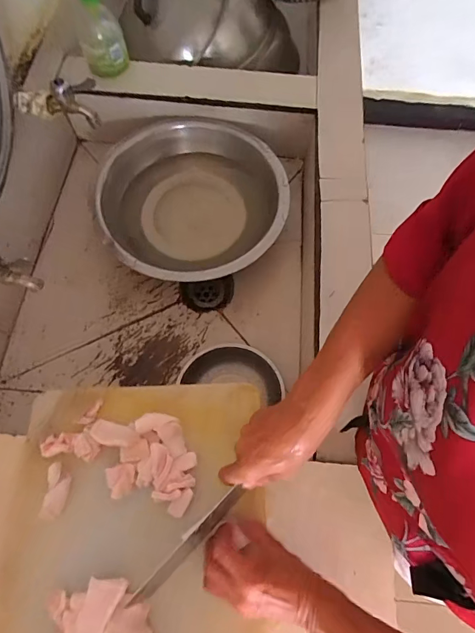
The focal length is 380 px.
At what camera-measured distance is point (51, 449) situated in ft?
1.608

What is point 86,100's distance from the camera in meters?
0.843

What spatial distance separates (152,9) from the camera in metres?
0.932

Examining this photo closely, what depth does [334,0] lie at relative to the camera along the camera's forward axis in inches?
38.34

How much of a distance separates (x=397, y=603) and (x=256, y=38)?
1.226m

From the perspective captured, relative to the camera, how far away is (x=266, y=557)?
0.401 m

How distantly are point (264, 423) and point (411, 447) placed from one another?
6.79 inches

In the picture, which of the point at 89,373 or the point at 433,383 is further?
the point at 89,373

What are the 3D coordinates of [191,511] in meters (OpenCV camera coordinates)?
(-0.055, 0.235, 0.458)

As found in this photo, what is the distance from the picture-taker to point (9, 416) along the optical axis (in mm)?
676

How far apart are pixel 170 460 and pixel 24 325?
452mm

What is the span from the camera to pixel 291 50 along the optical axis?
941 mm

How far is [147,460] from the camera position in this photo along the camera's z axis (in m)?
0.479

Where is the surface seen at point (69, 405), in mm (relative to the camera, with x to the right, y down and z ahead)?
(-226, 121, 526)

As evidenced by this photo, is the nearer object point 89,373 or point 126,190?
point 89,373

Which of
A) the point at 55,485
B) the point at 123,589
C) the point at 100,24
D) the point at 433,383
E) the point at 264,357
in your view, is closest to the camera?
the point at 433,383

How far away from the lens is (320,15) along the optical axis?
1019 mm

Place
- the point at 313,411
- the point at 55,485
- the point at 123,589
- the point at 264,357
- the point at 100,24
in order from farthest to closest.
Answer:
the point at 100,24 → the point at 264,357 → the point at 55,485 → the point at 123,589 → the point at 313,411

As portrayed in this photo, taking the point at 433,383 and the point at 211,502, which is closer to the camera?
the point at 433,383

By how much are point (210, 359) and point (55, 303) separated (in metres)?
0.334

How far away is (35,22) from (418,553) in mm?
1095

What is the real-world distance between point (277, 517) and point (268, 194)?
0.644 meters

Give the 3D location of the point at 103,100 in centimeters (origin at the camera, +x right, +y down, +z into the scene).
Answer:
(-28.3, -45.9, 83.9)
